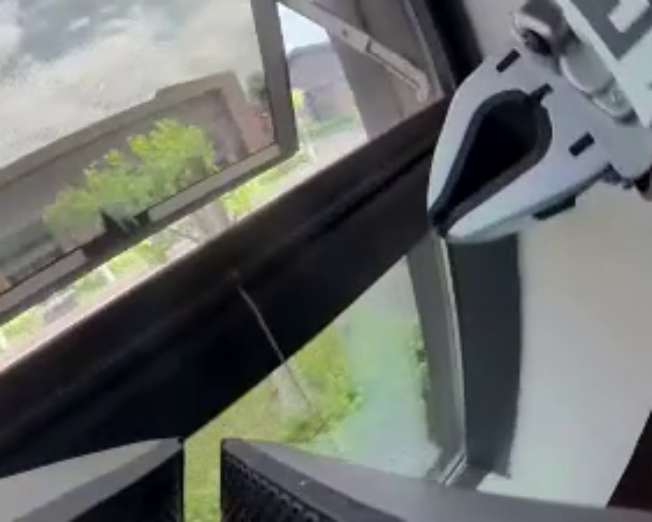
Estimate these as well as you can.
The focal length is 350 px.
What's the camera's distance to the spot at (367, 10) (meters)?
0.480 meters.
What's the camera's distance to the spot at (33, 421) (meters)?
0.151 meters.
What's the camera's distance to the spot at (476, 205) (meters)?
0.198 meters.
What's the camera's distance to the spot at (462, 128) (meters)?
0.203 meters.
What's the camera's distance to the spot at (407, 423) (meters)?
0.736 meters.
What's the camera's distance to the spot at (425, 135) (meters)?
0.420 meters.
